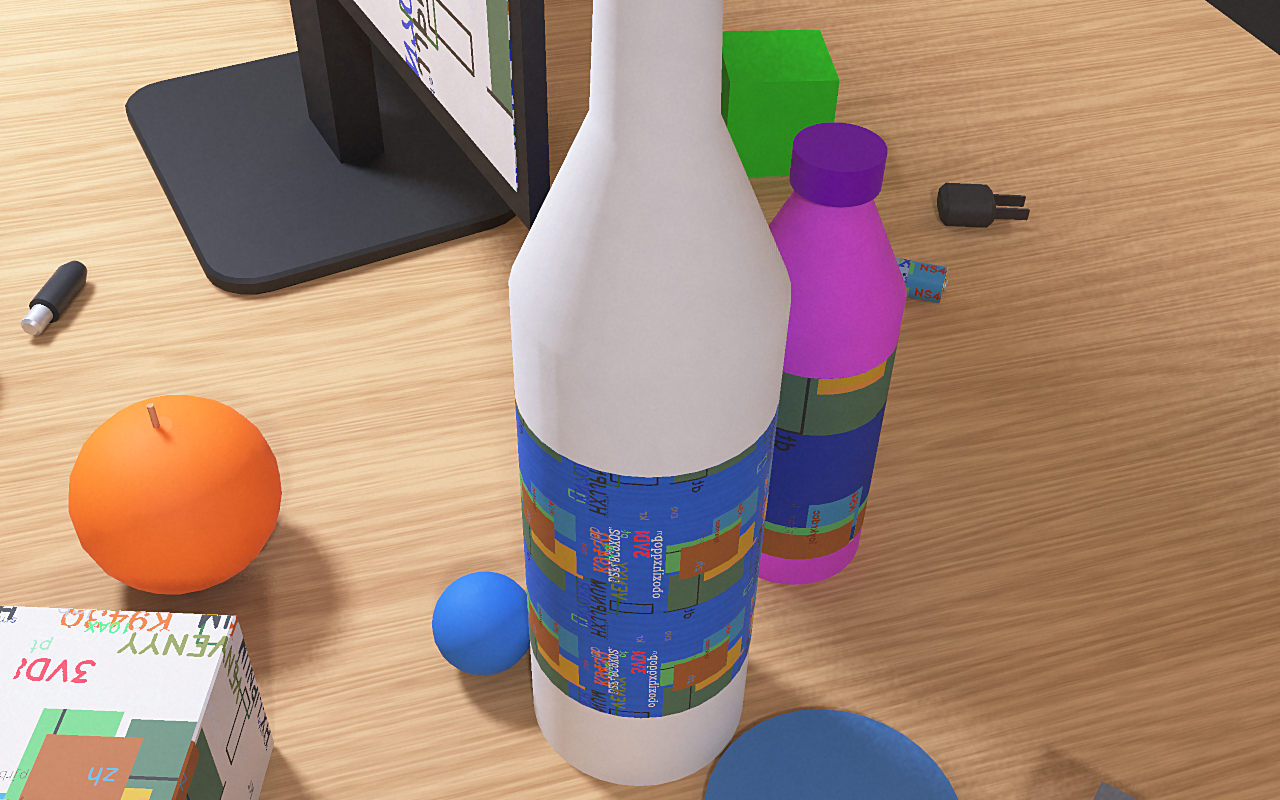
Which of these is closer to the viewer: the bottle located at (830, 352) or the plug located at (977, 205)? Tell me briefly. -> The bottle, by the look of it.
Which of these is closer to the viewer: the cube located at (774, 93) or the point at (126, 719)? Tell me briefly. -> The point at (126, 719), by the look of it.
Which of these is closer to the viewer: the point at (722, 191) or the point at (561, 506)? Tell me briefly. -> The point at (722, 191), by the look of it.
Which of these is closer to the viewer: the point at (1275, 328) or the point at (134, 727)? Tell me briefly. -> The point at (134, 727), by the look of it.
